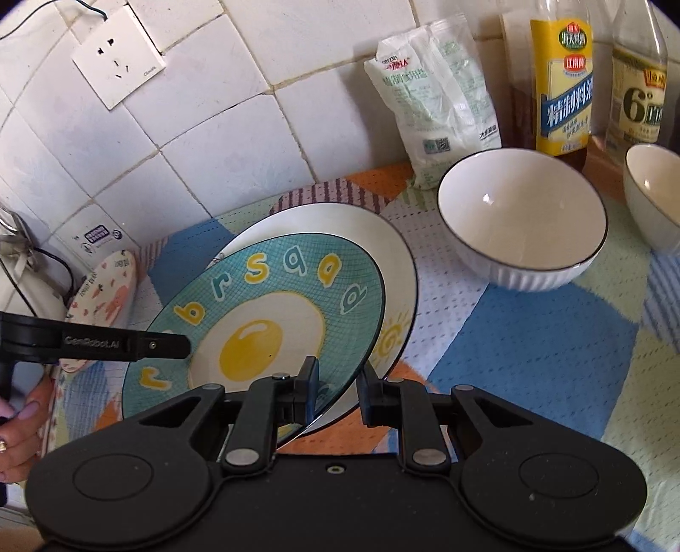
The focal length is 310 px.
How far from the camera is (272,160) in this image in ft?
1.046

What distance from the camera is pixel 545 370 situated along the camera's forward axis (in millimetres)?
164

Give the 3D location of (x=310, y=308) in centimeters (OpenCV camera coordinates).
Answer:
(-1.5, 0.8, 19.2)

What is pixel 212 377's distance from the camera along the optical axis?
0.637 feet

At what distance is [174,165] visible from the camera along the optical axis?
0.313 meters

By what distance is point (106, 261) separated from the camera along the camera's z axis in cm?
40.4

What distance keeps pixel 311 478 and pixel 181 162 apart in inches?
14.28

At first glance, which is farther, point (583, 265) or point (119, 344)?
point (119, 344)

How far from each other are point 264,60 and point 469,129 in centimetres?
19.1

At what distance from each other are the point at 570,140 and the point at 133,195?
0.495 meters

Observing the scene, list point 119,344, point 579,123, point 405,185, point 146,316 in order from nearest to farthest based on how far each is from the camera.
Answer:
point 119,344 → point 579,123 → point 405,185 → point 146,316

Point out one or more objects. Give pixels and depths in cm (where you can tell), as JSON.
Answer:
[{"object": "wall socket", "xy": [119, 64], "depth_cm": 19.2}, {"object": "salt bag", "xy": [434, 98], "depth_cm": 21.1}, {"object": "white plate", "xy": [400, 293]}, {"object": "teal plate", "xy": [272, 306], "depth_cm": 20.9}]

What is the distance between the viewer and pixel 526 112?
0.204 metres

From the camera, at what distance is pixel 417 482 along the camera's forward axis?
0.168ft

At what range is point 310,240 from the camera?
0.208m

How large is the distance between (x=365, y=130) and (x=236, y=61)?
147mm

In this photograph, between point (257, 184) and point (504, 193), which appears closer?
point (504, 193)

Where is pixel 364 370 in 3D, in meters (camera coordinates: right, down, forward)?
(0.011, 0.029, 0.122)
